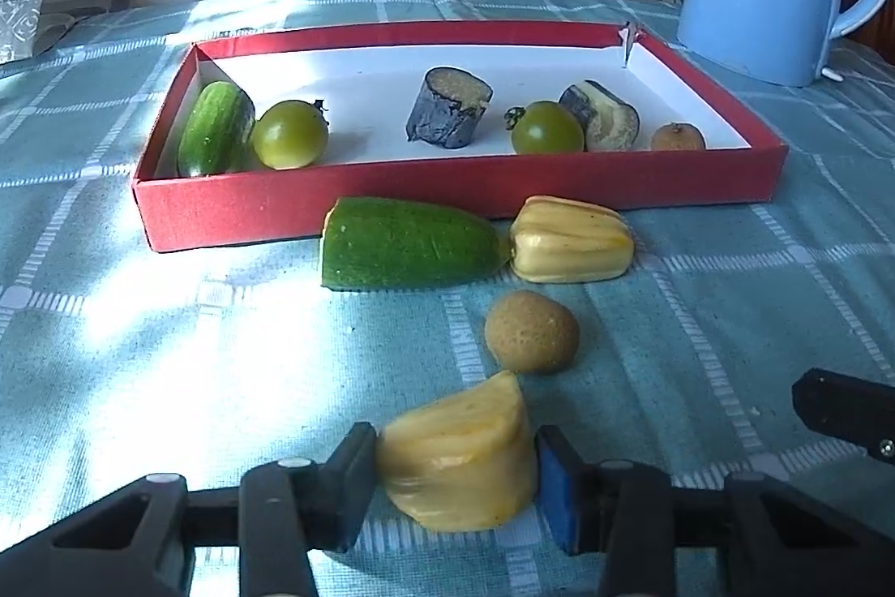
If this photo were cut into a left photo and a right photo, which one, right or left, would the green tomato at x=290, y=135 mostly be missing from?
Right.

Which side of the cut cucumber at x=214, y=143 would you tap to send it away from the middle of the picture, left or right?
Right.

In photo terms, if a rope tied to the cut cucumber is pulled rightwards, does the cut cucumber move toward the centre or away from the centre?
Toward the centre.

